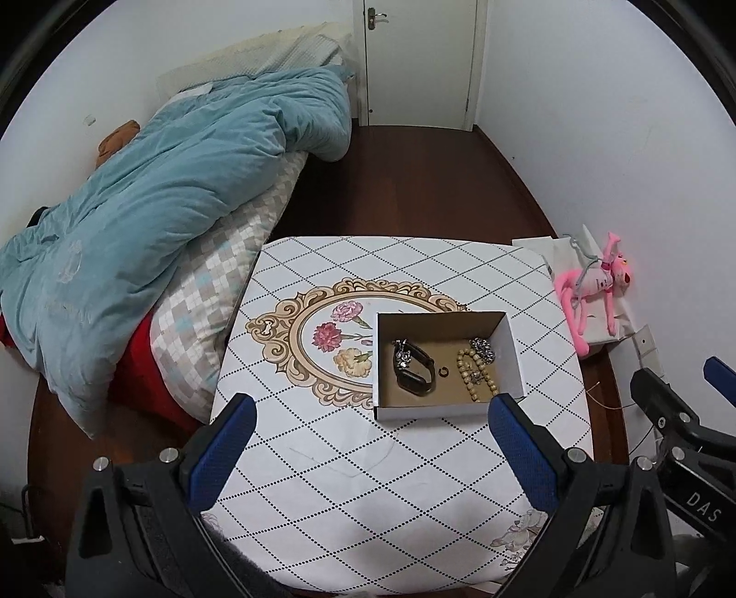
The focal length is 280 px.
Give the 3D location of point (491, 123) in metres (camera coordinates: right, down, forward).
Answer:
(0.871, -1.369, 1.576)

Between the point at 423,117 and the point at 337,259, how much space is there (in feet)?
6.705

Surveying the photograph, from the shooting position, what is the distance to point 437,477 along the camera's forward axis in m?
0.300

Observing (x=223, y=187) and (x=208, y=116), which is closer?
(x=223, y=187)

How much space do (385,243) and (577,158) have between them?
3.234 feet

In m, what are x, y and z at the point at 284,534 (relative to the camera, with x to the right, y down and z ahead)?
(-0.108, 0.274, 0.258)

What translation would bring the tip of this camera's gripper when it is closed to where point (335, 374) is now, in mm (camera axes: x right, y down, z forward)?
(-49, 50, 249)

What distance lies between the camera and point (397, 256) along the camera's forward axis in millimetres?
497

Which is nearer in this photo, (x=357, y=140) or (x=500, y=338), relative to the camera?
(x=500, y=338)

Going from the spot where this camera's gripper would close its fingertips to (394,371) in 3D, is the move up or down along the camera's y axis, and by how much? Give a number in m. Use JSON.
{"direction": "down", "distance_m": 0.045}

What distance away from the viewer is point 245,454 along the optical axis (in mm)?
315

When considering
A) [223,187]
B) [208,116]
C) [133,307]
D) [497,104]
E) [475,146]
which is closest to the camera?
[133,307]

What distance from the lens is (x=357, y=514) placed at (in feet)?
0.907

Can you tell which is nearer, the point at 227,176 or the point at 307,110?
the point at 227,176

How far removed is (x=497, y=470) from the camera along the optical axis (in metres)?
0.297

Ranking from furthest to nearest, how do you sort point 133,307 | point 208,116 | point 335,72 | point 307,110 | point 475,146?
point 475,146, point 335,72, point 208,116, point 307,110, point 133,307

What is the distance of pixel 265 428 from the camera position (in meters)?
0.337

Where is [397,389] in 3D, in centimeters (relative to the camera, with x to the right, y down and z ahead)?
(3.5, 10.2, 36.5)

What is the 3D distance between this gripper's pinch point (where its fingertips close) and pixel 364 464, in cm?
23.8

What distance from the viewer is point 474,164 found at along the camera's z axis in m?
1.572

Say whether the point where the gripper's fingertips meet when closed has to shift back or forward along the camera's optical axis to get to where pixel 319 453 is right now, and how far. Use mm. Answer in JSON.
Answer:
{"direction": "forward", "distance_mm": 190}

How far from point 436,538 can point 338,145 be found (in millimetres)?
1185

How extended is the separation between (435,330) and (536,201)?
128.8 cm

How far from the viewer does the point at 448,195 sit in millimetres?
1355

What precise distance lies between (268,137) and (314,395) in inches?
22.26

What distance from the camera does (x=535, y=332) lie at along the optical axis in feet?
1.332

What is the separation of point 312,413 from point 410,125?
7.587 ft
